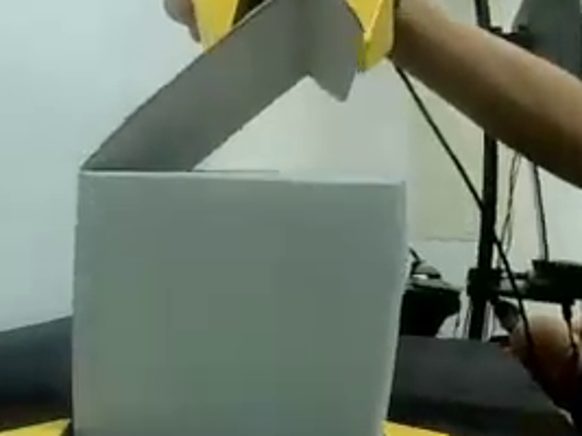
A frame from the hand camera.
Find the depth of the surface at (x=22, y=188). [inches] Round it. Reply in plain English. Its depth is about 22 inches.
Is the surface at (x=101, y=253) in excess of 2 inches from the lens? Yes.
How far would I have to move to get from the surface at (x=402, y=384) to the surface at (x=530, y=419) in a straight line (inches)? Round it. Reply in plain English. Around 6 inches.
